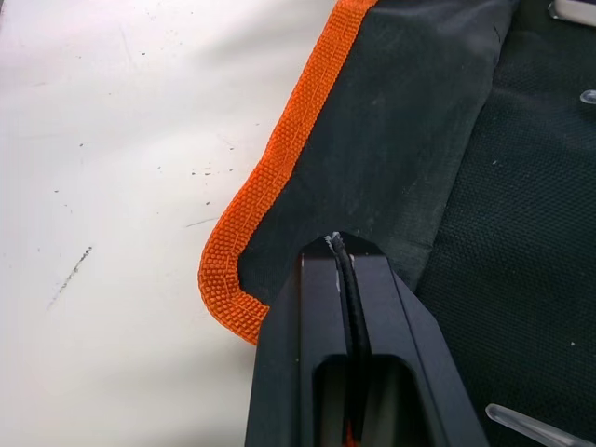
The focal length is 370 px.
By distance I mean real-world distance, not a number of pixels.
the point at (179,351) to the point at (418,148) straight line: 0.091 metres
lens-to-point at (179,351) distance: 0.096 metres
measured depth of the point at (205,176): 0.117 metres
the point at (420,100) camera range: 0.117 metres
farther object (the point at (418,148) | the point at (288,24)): The point at (288,24)
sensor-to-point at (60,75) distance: 0.142 metres
